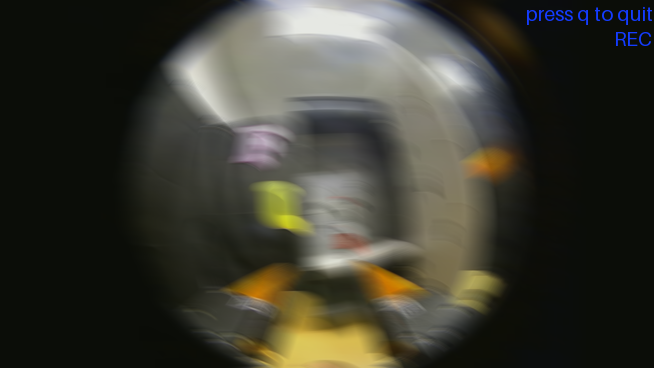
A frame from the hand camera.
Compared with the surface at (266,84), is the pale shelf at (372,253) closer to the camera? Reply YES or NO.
YES
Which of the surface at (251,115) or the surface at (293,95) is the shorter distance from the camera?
the surface at (293,95)
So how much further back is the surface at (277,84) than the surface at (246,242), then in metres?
1.19 metres
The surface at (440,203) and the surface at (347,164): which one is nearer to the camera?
the surface at (440,203)
